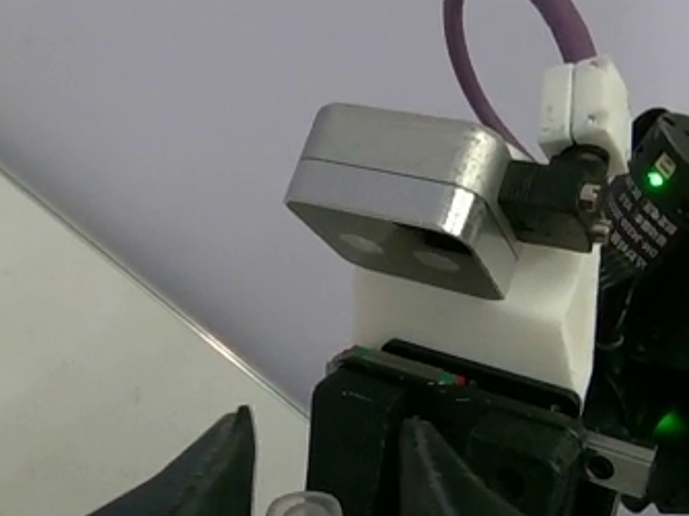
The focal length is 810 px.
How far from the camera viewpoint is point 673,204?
213 millimetres

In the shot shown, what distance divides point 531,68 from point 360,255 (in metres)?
0.550

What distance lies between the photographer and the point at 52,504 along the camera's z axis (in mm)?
557

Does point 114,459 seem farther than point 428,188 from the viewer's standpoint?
Yes

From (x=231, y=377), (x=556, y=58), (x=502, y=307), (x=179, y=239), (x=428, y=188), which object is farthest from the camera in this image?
(x=179, y=239)

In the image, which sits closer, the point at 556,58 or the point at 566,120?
the point at 566,120

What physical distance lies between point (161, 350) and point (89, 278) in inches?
3.83

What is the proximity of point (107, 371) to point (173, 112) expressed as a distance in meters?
0.260

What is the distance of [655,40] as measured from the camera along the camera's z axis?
649 mm

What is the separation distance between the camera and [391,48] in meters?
0.713

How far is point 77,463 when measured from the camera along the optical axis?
1.956ft

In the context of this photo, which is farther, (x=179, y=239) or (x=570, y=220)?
(x=179, y=239)

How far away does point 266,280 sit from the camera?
82.2 centimetres

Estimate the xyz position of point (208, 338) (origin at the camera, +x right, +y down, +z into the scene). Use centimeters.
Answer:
(-13.6, 8.1, 80.5)

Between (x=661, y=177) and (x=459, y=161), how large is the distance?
8.9 cm

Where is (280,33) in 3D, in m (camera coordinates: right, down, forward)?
(-0.056, -0.197, 0.736)

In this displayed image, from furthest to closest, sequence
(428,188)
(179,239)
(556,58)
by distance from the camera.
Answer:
1. (179,239)
2. (556,58)
3. (428,188)

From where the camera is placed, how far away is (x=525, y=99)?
27.36 inches

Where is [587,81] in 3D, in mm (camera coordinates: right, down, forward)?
(47, -34, 159)

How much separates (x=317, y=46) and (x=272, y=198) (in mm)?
149

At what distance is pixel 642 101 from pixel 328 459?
0.567 metres

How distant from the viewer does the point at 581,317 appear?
17.7 cm

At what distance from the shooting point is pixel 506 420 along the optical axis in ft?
0.550
